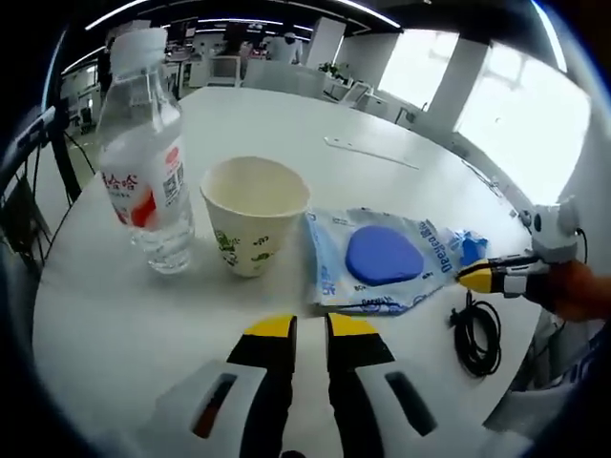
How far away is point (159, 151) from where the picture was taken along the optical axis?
2.98 inches

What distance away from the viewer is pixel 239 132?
1.163 feet

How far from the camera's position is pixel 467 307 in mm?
179

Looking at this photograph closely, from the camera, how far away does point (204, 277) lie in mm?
150

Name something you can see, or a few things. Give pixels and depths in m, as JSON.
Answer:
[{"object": "paper cup", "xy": [252, 224], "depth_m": 0.110}, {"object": "blue disc", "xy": [382, 258], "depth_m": 0.205}]

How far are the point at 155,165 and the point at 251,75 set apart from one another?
104.5cm

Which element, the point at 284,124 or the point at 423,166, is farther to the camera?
the point at 423,166

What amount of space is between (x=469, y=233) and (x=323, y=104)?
77.0 centimetres

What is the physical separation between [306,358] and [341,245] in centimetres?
11.6

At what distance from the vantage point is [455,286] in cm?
22.1

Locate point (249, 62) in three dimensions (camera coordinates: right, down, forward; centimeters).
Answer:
(-31.4, -83.8, 73.2)

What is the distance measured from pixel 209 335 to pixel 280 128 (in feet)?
1.399

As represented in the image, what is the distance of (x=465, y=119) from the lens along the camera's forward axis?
1.874 meters

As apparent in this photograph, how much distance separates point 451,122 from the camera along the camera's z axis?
203.2 cm

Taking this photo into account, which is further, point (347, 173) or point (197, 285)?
point (347, 173)

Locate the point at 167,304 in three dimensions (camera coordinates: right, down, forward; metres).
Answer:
(-0.115, 0.062, 0.122)

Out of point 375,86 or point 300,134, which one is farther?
point 375,86

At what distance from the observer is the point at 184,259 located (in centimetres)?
14.3
